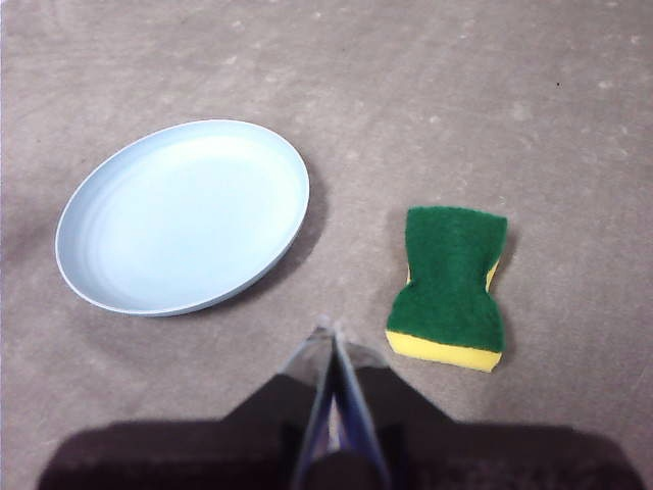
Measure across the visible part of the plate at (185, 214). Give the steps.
Real size ≈ 20.2 cm
Opposite edges: (58, 266), (307, 172)
Apparent size = √((307 − 58)² + (266 − 172)²) = 266 px
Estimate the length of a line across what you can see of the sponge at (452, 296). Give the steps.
Real size ≈ 10.3 cm
Opposite edges: (440, 362), (469, 210)
Apparent size = √((469 − 440)² + (362 − 210)²) = 155 px
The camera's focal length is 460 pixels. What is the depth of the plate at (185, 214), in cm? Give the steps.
Distance = focal length × real size ÷ apparent size = 460 × 20.2 ÷ 266 = 34.9 cm
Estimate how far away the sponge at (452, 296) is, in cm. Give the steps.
Distance = focal length × real size ÷ apparent size = 460 × 10.3 ÷ 155 = 30.6 cm
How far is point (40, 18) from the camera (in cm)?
66.1
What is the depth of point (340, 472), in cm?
9.3
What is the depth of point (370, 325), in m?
0.311
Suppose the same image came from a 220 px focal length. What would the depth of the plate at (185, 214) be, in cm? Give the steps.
Distance = focal length × real size ÷ apparent size = 220 × 20.2 ÷ 266 = 16.7 cm
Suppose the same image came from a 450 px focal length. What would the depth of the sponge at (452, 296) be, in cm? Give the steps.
Distance = focal length × real size ÷ apparent size = 450 × 10.3 ÷ 155 = 29.9 cm
